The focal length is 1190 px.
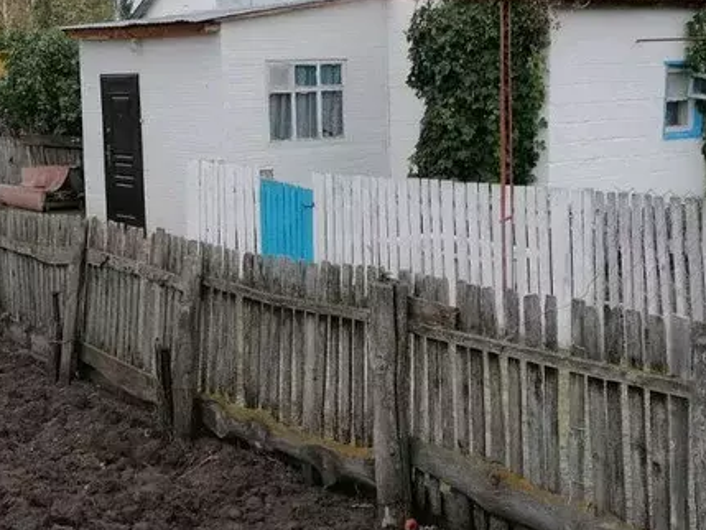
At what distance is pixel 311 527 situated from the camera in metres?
5.69

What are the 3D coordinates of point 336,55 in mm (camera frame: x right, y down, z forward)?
(-207, -2536, 14350)

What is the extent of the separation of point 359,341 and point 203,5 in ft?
50.2

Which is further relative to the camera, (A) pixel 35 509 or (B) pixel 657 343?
(A) pixel 35 509

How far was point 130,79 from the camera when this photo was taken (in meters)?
15.1

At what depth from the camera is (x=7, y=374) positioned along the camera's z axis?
8.62m

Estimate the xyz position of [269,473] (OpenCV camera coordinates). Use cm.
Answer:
(-45, 110, 635)

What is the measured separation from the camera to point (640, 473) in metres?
4.48

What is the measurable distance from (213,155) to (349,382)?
26.7 ft

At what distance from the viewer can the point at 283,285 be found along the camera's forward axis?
6.34 metres

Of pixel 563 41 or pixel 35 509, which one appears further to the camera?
pixel 563 41

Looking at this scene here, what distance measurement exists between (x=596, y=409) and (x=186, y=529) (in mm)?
2179

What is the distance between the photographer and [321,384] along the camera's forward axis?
612cm

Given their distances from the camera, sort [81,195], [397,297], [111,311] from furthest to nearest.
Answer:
[81,195]
[111,311]
[397,297]

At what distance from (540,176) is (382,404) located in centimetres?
926

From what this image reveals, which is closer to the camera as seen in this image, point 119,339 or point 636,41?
point 119,339

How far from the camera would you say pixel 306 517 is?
5805mm

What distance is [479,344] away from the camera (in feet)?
17.1

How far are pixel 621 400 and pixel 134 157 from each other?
11549 mm

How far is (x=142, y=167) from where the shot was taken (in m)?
15.1

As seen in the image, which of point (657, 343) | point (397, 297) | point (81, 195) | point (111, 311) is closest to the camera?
point (657, 343)

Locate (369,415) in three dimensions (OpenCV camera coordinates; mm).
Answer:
(74, 727, 5833)

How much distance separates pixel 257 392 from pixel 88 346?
2.15m
